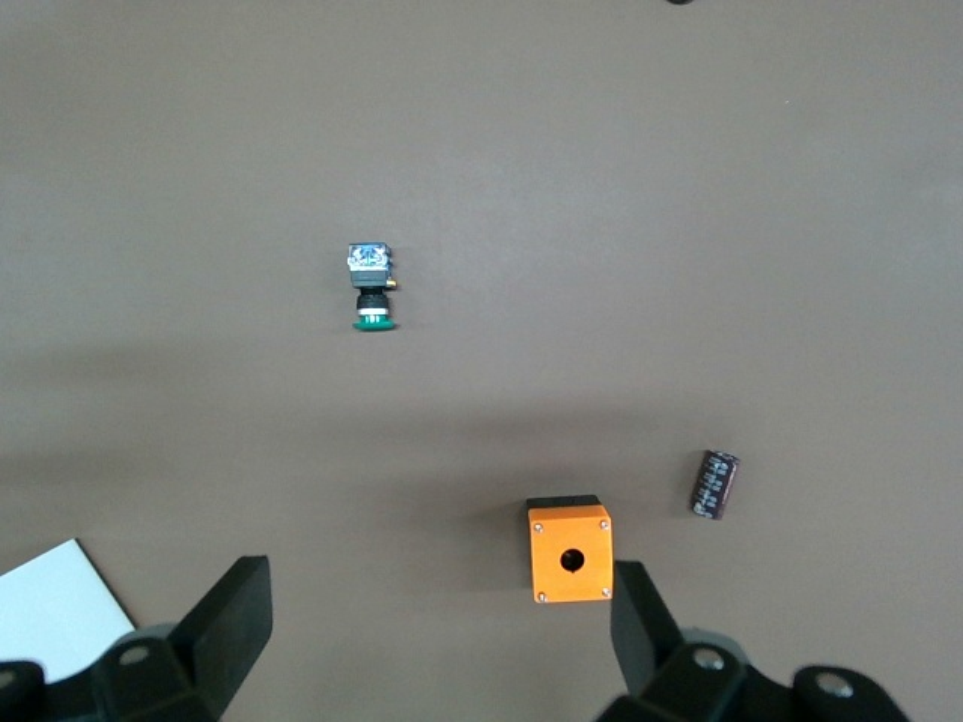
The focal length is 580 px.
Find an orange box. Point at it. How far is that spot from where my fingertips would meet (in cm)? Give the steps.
Where the fingertips would meet: at (447, 575), depth: about 16.4 cm
Orange box: at (569, 527), depth: about 52.0 cm
Forward = object depth - fingertip depth = 52.0 - 16.4 = 35.6 cm
Right of the fingertips: about 8.6 cm
Down from the fingertips: about 8.7 cm
Straight-line distance = sqrt(forward^2 + right^2 + down^2) = sqrt(35.6^2 + 8.6^2 + 8.7^2) = 37.6 cm
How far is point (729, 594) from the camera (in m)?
0.587
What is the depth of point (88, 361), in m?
0.566
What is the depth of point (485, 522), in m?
0.580
